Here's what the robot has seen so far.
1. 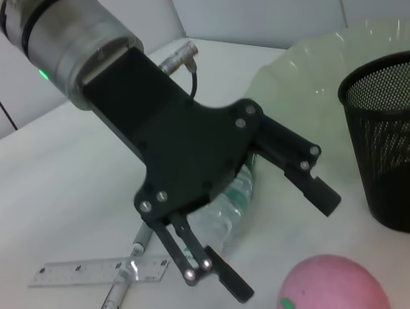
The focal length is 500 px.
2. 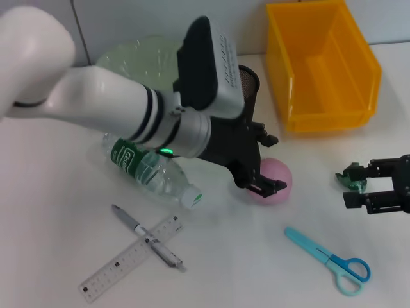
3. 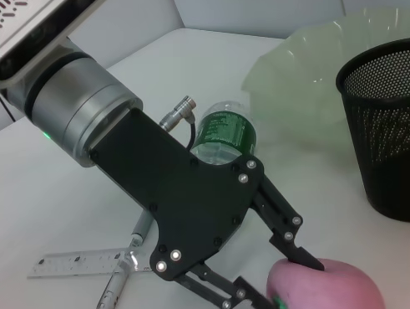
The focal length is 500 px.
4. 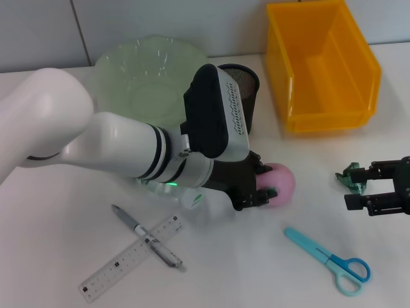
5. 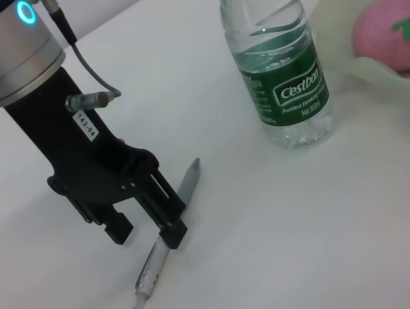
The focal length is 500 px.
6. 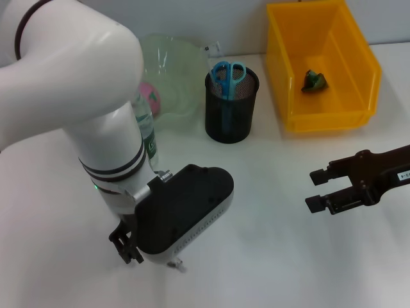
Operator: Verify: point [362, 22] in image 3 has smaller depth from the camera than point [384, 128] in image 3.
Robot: No.
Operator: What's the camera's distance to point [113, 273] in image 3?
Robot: 42.4 centimetres.
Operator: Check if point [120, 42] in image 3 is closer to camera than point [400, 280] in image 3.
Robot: No.
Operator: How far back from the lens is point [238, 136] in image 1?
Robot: 27.0 centimetres.
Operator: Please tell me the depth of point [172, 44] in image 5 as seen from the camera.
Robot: 66.9 centimetres.
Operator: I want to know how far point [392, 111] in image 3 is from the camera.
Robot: 31.8 centimetres.
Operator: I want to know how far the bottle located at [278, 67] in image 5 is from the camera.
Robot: 36.3 centimetres.
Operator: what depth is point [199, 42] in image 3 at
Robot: 86.9 centimetres.
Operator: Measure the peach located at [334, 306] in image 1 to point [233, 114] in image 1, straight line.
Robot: 11.3 centimetres.
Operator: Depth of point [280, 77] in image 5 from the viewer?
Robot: 36.8 centimetres.
